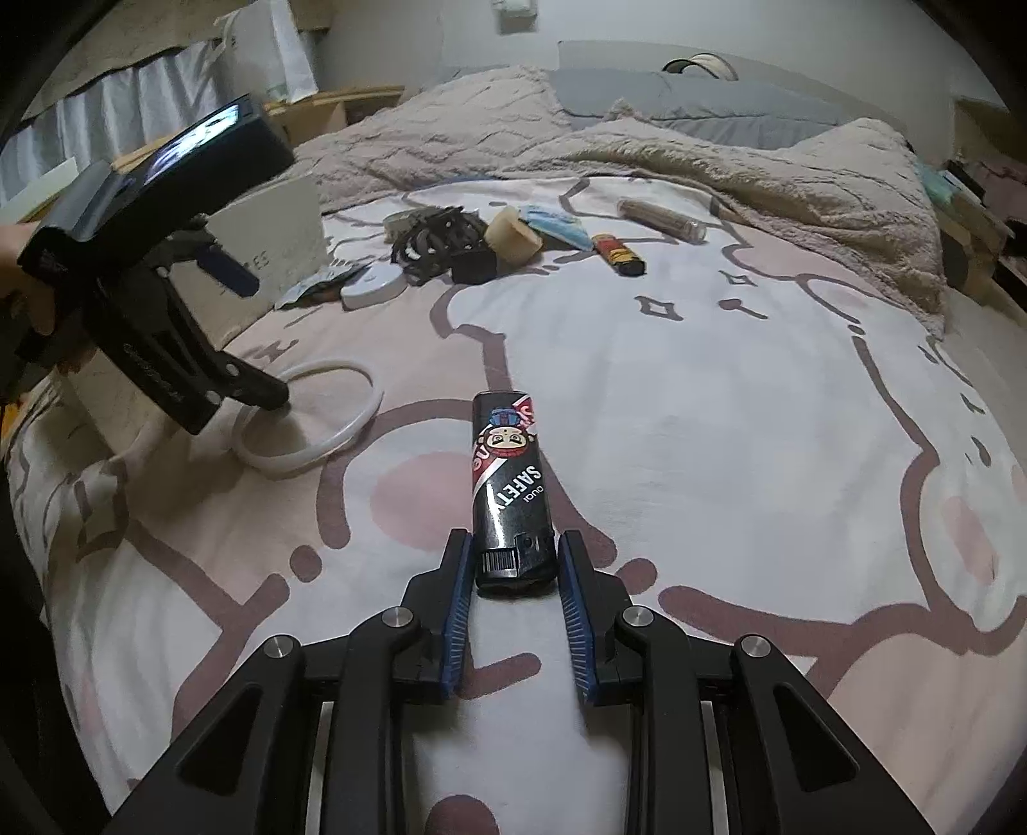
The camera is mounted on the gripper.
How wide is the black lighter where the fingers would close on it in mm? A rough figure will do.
23 mm
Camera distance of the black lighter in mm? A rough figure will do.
127 mm
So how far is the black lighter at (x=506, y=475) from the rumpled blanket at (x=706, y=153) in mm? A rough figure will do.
520 mm
